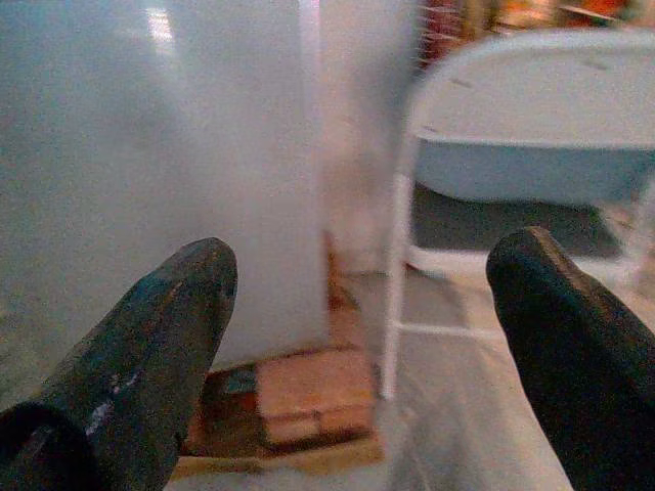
Is it the case that point column 479, row 405 is closer to the camera than point column 570, row 453?
a: Yes b: No
=> b
I need to know if point column 144, row 409 is closer than 100 mm to the camera.
a: Yes b: No
=> a
I need to know which of point column 88, row 342 and point column 190, row 474 is farther from the camera.
a: point column 190, row 474 b: point column 88, row 342
=> a
Camera-to-point column 635, row 339 range?
a: 63 mm b: 268 mm c: 31 mm d: 130 mm
=> a
